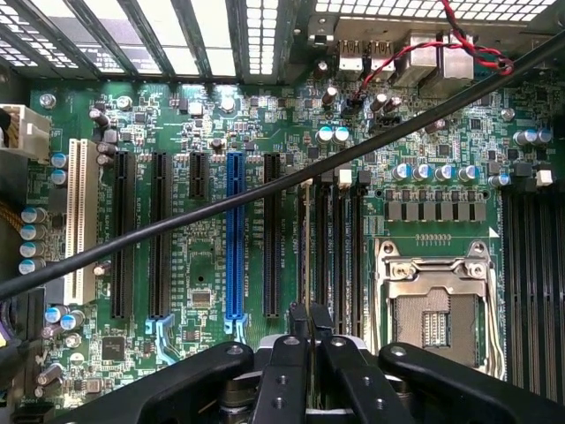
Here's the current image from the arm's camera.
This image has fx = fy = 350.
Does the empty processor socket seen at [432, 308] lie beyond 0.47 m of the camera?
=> Nope
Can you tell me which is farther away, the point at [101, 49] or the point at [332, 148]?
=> point at [332, 148]
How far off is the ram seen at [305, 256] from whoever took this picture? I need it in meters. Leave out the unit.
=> 0.194
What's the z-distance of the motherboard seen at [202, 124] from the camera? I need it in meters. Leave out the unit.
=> 0.200
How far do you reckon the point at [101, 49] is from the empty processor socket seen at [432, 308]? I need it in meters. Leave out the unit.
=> 0.224
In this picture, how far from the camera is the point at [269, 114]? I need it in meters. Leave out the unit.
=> 0.203
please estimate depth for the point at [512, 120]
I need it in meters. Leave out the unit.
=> 0.213
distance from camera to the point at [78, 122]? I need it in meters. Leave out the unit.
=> 0.194
